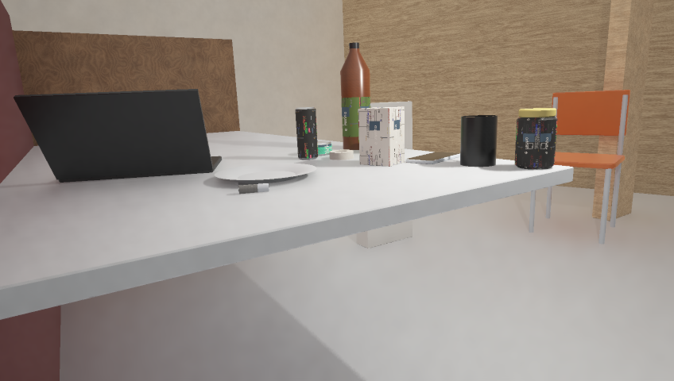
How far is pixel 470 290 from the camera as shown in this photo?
6.200 feet

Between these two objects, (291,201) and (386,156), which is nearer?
(291,201)

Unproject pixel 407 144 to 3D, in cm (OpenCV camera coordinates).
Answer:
(41.8, -27.1, 250.2)

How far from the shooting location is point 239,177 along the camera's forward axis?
848 millimetres

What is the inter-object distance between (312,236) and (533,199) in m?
2.40

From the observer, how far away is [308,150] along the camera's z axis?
42.73 inches

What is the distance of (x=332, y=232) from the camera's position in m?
0.55

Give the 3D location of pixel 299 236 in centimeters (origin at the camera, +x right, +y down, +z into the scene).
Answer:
(-4.7, 5.6, 52.0)

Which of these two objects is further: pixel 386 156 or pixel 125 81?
pixel 125 81

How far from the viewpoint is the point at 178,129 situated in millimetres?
862

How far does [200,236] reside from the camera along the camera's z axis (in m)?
0.49

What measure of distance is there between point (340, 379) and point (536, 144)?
0.93 meters

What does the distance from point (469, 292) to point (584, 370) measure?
0.59 m

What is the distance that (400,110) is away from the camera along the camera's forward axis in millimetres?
947

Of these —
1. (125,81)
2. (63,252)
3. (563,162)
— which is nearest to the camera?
(63,252)

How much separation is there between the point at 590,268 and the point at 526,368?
0.99 metres

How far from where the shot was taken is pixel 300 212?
0.57 meters
